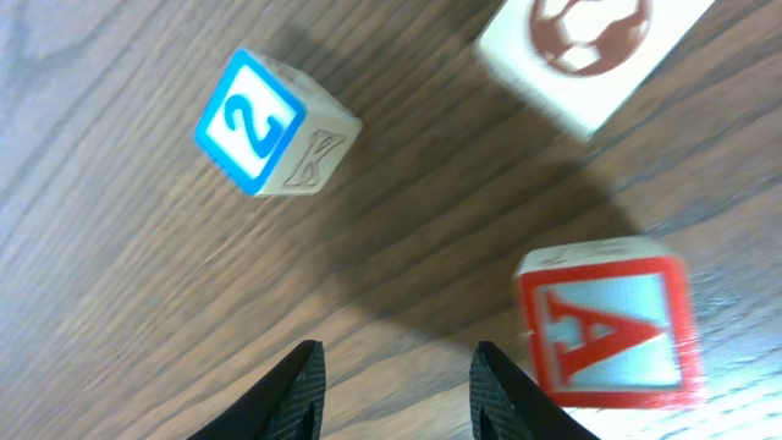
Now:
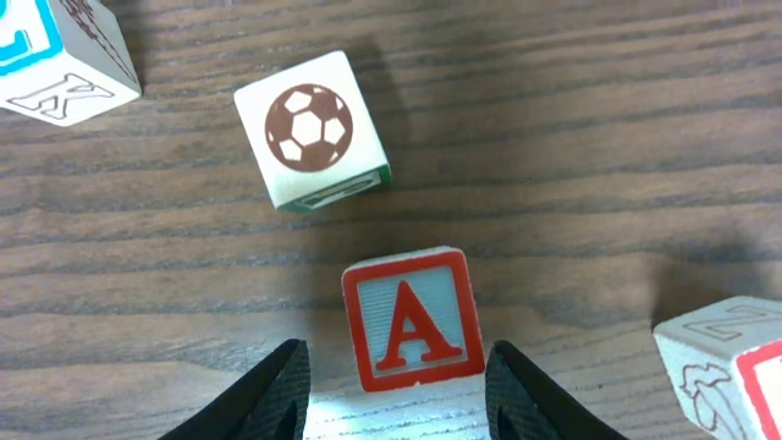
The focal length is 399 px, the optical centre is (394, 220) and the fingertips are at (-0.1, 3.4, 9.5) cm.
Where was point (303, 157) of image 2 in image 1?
[601, 52]
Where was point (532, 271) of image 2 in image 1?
out of view
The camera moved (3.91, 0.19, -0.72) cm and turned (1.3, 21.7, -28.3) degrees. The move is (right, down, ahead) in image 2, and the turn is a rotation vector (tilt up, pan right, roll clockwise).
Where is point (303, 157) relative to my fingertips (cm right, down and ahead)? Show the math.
Match in image 1: (601, 52)
Lens distortion: small
Corrected for the turn = (601, 52) rotated by (-1.3, -21.7, 28.3) degrees = (482, 152)
Disparity in x = 482 - 303 = 179 px
Pixels from centre = 482 - 394 = 88 px
Depth = (focal length · move right - pixels from centre · move ahead) / disparity = (399 · 3.91 - 88 · (-0.72)) / 179 = (1560.09 - (-63.36)) / 179 = 1623.45 / 179 = 9.1 cm
Right of the camera = (x - centre x) · depth / focal length = (303 - 394) · 9.1 / 399 = -2.1 cm
Down from the camera = (y - centre y) · depth / focal length = (157 - 220) · 9.1 / 399 = -1.4 cm
From the fingertips = (right, down, depth) - fingertips = (-2.1, -1.4, 9.1) - (-0.1, 3.4, 9.5) = (-2.0, -4.8, -0.4) cm
Between the fingers? no
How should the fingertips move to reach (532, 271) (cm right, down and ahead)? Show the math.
Match in image 1: out of view, so can't triangulate
Depth by eye ≈ 12.2 cm
Right of the camera = (x - centre x) · depth / focal length = (532 - 394) · 12.2 / 399 = 4.2 cm
Down from the camera = (y - centre y) · depth / focal length = (271 - 220) · 12.2 / 399 = 1.6 cm
From the fingertips = (right, down, depth) - fingertips = (4.2, 1.6, 12.2) - (-0.1, 3.4, 9.5) = (4.3, -1.8, 2.7) cm
Between the fingers? no
